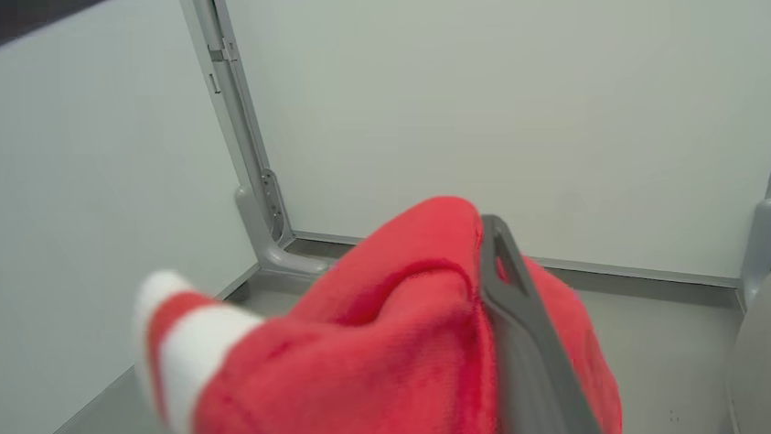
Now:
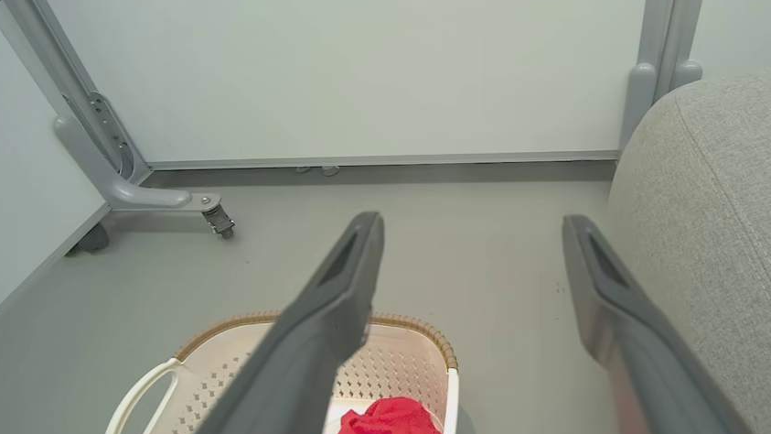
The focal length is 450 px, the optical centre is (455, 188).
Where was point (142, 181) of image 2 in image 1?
[285, 246]
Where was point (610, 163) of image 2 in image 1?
[728, 291]
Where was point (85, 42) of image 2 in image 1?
[269, 128]
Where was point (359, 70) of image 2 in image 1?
[492, 175]
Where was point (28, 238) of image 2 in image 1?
[196, 285]
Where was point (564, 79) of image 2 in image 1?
[689, 204]
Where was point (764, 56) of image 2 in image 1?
out of view
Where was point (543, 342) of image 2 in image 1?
out of view
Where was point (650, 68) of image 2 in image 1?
out of view
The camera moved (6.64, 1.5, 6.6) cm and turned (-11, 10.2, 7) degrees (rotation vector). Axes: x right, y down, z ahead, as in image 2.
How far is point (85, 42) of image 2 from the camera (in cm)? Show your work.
Same point in image 1: (269, 128)
Lens distortion: too large to triangulate
Estimated depth ≈ 75.1 cm
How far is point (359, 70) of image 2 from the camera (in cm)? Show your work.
Same point in image 1: (492, 175)
Lens distortion: small
Without the rotation = (492, 175) rotated by (11, -10.2, -7) degrees = (404, 87)
Disparity in x = 404 - 359 = 45 px
Pixels from centre = 404 - 455 = -51 px
Depth = (focal length * move right - pixels from centre * move ahead) / disparity = (450 * 6.64 - (-51) * 6.6) / 45 = (2988 - (-336.6)) / 45 = 3324.6 / 45 = 73.9 cm
